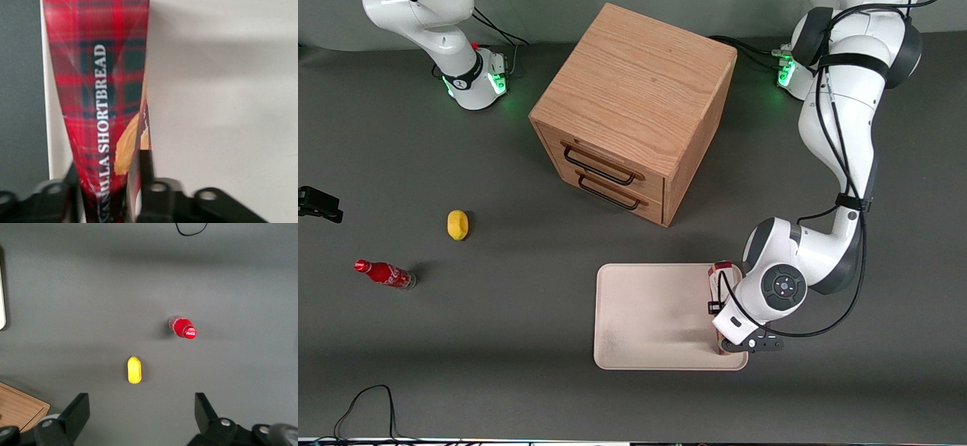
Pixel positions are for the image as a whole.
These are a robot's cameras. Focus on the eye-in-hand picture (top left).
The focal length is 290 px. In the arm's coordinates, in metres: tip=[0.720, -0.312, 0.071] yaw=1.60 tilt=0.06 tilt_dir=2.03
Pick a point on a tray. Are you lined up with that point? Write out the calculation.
Tray: pixel (251, 74)
Where the gripper would land: (110, 163)
Gap right in the picture ≈ 0.107 m
Gap up in the picture ≈ 0.039 m
Picture right, in the arm's axes = (cos(yaw), sin(yaw)) = (cos(1.60), sin(1.60)) = (-0.029, 1.000)
Picture up, in the arm's axes = (-sin(yaw), cos(yaw)) = (-1.000, -0.029)
Move = gap right * picture right + gap up * picture up = 0.107 * (-0.029, 1.000) + 0.039 * (-1.000, -0.029) = (-0.042, 0.106) m
Target = tip + move = (0.720, -0.312) + (-0.042, 0.106) = (0.678, -0.206) m
Distance to move = sqrt((-0.042)^2 + 0.106^2) = 0.114 m
Lined up (within 0.02 m)? 0.114 >= 0.02, so no
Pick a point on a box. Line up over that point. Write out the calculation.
Box: pixel (97, 81)
Where the gripper would land: (110, 163)
Gap right in the picture ≈ -0.003 m
Gap up in the picture ≈ 0.057 m
Picture right, in the arm's axes = (cos(yaw), sin(yaw)) = (cos(1.60), sin(1.60)) = (-0.029, 1.000)
Picture up, in the arm's axes = (-sin(yaw), cos(yaw)) = (-1.000, -0.029)
Move = gap right * picture right + gap up * picture up = -0.003 * (-0.029, 1.000) + 0.057 * (-1.000, -0.029) = (-0.057, -0.005) m
Target = tip + move = (0.720, -0.312) + (-0.057, -0.005) = (0.663, -0.317) m
Distance to move = sqrt((-0.057)^2 + (-0.005)^2) = 0.057 m
Lined up already (within 0.02 m)? 0.057 >= 0.02, so no
